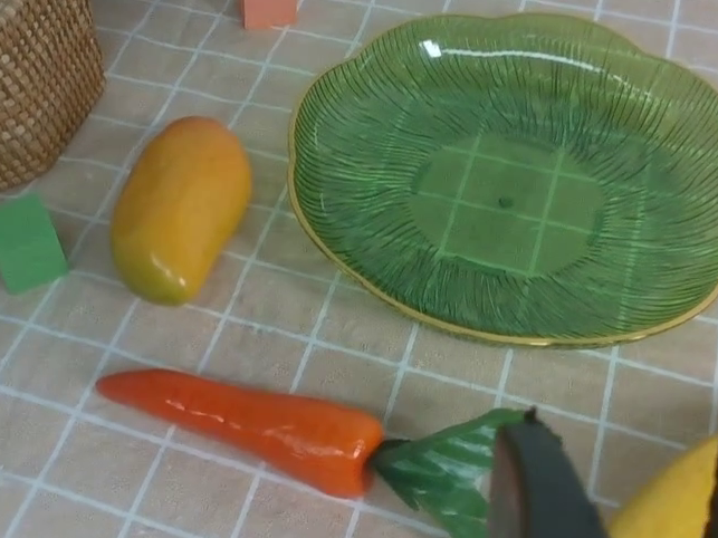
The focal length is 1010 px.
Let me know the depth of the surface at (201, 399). The surface at (201, 399) lies at roughly 470 mm from the camera.
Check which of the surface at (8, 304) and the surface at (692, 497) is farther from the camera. As for the surface at (8, 304) and the surface at (692, 497), the farther away is the surface at (8, 304).
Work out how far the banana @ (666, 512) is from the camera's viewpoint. Relative to the camera, the banana @ (666, 512) sits at a depth of 436 mm.
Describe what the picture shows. A wrist or gripper camera looks down at a table with a white grid pattern, holding a clear green dish, several toy-like fruit and vegetable items, colored blocks and part of a woven basket.
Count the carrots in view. One carrot.
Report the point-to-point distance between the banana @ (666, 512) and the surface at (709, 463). The 3D distance between the banana @ (666, 512) and the surface at (709, 463) comes to 31 mm.
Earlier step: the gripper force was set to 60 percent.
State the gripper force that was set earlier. The gripper force was set to 60 percent.
